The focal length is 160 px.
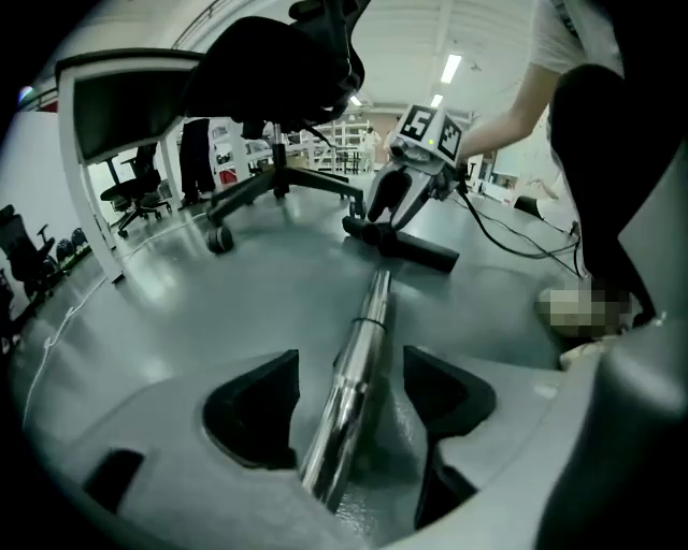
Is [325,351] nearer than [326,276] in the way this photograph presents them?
Yes

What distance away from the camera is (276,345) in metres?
0.18

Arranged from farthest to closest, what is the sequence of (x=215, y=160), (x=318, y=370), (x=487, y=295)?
(x=215, y=160), (x=487, y=295), (x=318, y=370)

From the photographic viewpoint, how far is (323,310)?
0.732ft

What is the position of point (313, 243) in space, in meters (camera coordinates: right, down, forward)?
(-0.080, -0.066, 0.362)

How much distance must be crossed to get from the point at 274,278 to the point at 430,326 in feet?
0.85

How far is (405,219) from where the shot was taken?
9.53 inches

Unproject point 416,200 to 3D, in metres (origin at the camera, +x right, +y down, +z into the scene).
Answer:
(0.104, -0.109, 0.224)

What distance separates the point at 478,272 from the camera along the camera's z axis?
27.8 cm

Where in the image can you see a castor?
(220, 239)

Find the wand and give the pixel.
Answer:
(360, 321)

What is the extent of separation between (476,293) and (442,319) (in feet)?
0.32

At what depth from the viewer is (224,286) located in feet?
0.85

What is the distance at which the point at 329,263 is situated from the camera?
11.98 inches

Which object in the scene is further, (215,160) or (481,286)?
(215,160)

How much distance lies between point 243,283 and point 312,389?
0.22m

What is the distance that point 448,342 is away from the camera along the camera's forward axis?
17.9cm

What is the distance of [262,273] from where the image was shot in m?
0.28

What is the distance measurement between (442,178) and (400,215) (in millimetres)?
92
